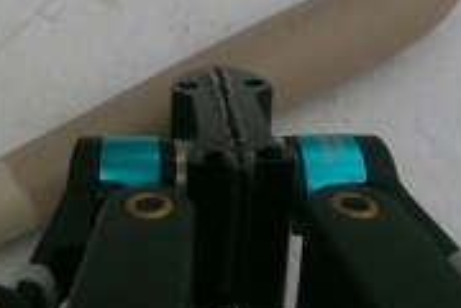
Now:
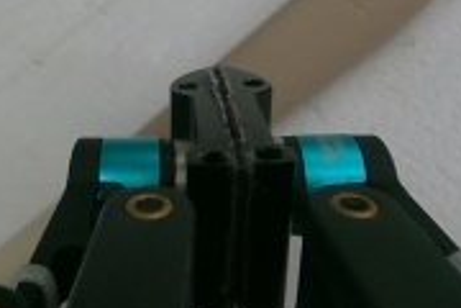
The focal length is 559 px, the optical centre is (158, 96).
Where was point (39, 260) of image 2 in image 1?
on the gripper
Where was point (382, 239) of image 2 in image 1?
on the gripper
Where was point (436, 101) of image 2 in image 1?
hidden
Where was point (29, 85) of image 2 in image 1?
out of view
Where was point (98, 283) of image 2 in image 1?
on the gripper
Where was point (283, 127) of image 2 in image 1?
hidden
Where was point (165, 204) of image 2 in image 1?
on the gripper
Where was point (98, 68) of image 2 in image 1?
out of view
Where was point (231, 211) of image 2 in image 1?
on the gripper
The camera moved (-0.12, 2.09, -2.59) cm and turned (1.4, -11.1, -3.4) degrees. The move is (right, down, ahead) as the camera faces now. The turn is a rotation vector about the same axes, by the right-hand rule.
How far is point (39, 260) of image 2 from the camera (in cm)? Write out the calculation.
Match in image 1: it moves with the camera, so can't triangulate
Depth ≈ 6.8 cm
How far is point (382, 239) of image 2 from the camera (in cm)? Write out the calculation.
Match in image 1: it moves with the camera, so can't triangulate
Depth ≈ 6.0 cm
